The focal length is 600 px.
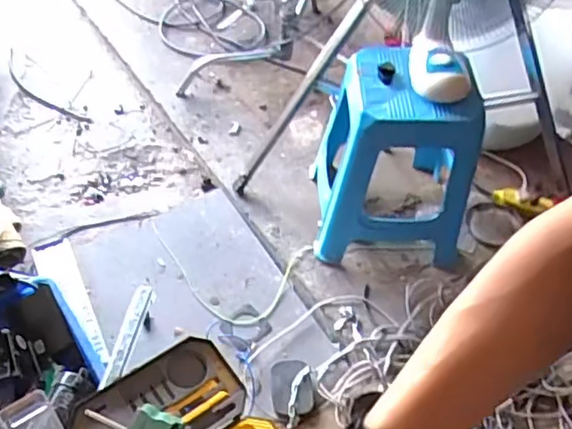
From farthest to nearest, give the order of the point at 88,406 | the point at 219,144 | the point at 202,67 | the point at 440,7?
the point at 202,67 → the point at 219,144 → the point at 440,7 → the point at 88,406

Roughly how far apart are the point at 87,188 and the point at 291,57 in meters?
0.837

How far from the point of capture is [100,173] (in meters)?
2.017

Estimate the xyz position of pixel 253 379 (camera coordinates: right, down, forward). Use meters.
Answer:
(-0.081, 0.411, 1.476)

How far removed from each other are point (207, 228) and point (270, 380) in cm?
53.1

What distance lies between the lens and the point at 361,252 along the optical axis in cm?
169.8

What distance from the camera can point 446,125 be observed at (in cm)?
142.2

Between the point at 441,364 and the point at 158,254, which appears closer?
the point at 441,364

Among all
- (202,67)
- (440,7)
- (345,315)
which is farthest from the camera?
(202,67)

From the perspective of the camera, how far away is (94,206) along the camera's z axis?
6.250 feet

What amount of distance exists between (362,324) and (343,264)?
20.0 cm

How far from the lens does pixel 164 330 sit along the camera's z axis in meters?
1.567

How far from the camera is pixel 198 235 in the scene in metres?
1.786

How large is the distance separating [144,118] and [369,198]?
896mm

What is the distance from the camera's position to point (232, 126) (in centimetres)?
205.7

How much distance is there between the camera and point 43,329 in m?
1.200

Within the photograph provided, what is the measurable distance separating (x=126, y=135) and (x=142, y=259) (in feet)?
2.093

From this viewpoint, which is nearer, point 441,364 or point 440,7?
point 441,364

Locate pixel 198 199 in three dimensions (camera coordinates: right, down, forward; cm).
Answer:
(-28.2, -4.8, 190.4)

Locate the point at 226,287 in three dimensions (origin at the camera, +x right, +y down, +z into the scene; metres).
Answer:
(-0.166, 0.203, 1.653)

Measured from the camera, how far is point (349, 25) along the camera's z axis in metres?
1.557

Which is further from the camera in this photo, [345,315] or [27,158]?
[27,158]
